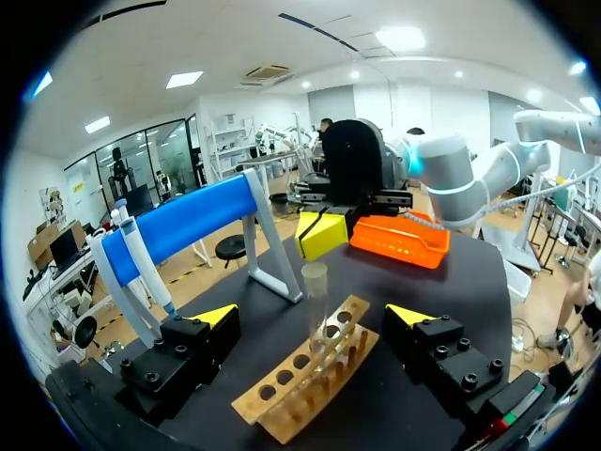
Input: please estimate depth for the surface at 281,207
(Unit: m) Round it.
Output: 2.7 metres
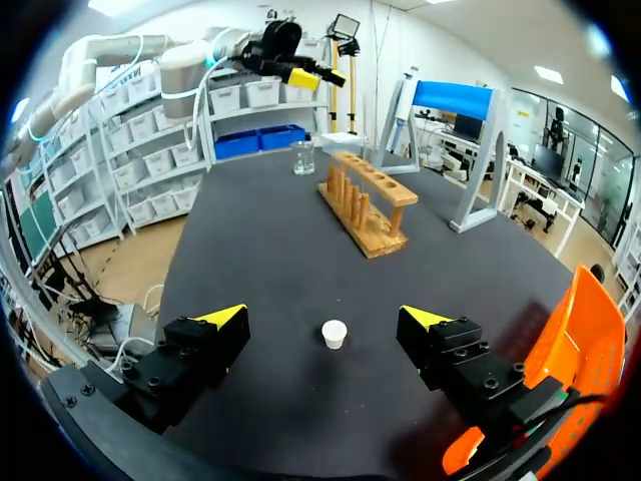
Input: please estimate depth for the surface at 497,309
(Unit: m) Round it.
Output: 0.2 metres
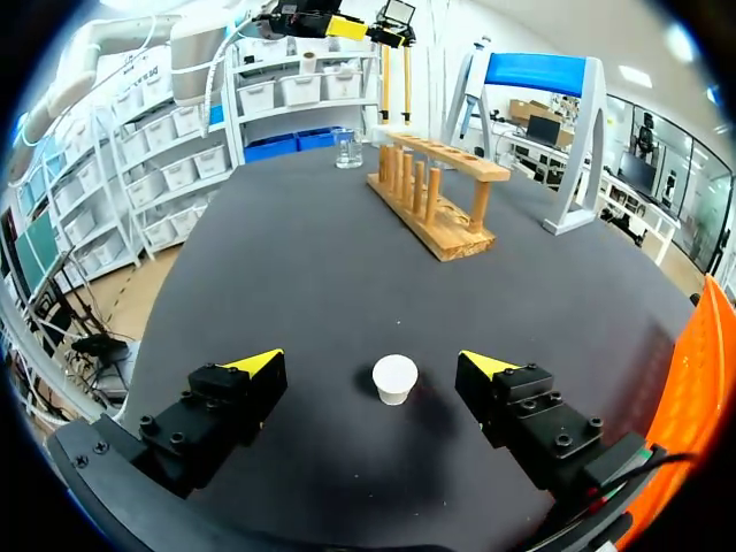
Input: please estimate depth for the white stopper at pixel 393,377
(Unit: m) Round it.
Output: 0.1 metres
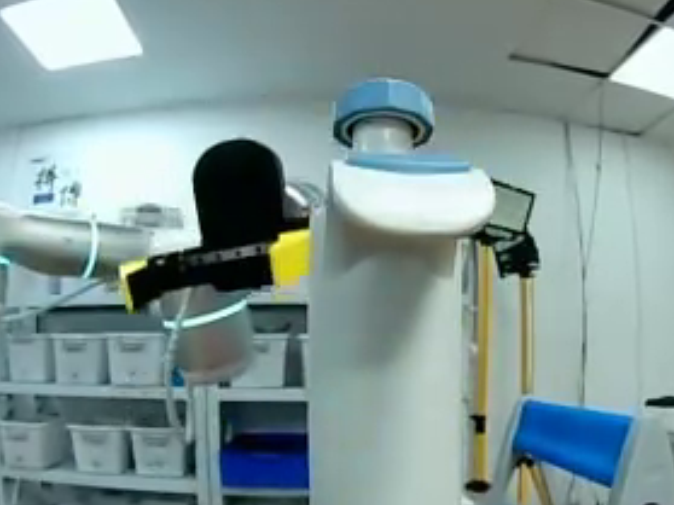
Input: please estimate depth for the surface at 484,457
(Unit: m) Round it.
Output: 2.0 metres
